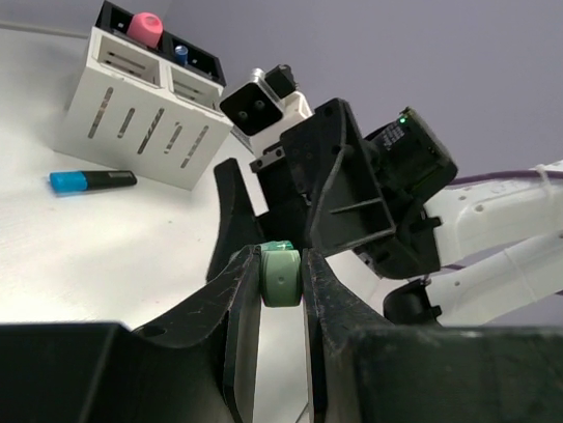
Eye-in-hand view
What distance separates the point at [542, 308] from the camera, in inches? 27.1 in or so.
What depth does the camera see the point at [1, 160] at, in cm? 45.4 cm or so.
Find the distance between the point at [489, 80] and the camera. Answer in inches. The camera is 25.0 in from the point at [489, 80].
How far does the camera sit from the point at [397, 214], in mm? Somewhere near 361 mm.
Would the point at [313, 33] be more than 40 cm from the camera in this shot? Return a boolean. true
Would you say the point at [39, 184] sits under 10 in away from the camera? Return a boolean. false
